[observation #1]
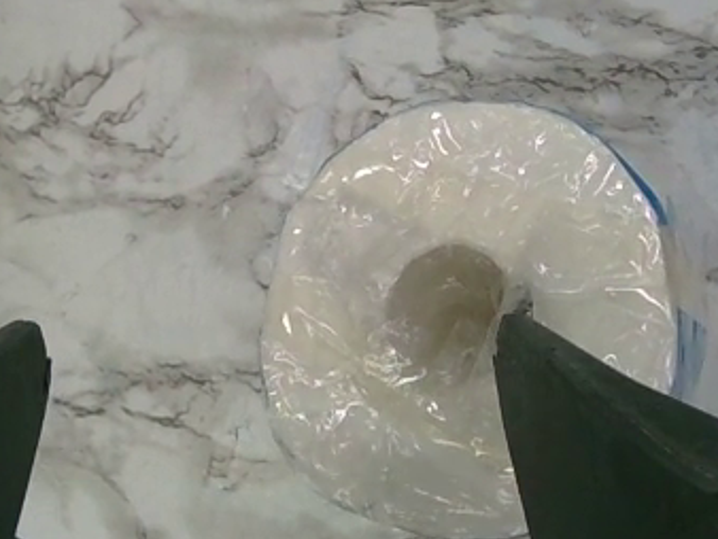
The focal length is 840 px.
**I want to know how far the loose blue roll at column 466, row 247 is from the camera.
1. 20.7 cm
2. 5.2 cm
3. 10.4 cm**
1

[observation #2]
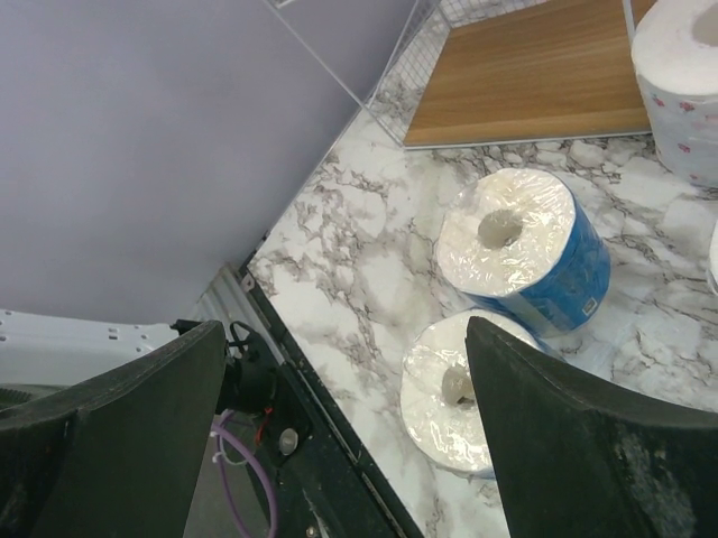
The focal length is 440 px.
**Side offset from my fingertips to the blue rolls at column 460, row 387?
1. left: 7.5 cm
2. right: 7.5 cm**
2

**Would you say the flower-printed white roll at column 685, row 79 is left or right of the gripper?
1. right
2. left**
1

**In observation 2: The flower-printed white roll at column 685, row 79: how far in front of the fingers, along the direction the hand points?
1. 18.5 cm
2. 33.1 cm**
1

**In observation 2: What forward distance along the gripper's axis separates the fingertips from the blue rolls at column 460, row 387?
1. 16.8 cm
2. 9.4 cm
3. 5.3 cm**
3

